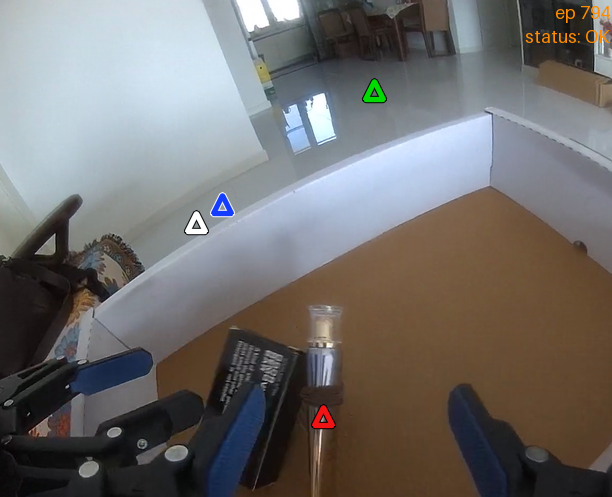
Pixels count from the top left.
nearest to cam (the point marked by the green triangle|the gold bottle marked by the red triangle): gold bottle marked by the red triangle
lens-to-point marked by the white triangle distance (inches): 66.0
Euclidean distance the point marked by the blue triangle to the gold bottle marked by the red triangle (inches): 65.0
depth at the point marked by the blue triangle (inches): 68.0
